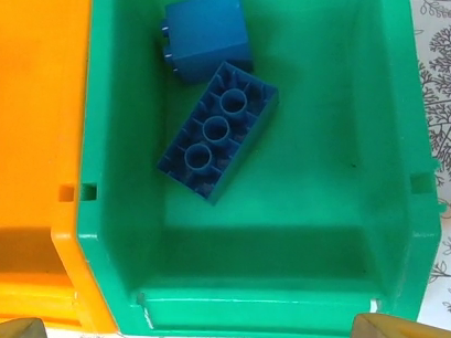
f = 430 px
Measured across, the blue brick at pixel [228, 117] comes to 3.2 centimetres.
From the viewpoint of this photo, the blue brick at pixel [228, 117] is 20.6 centimetres away.
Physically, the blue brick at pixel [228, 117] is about 6.2 centimetres in length.
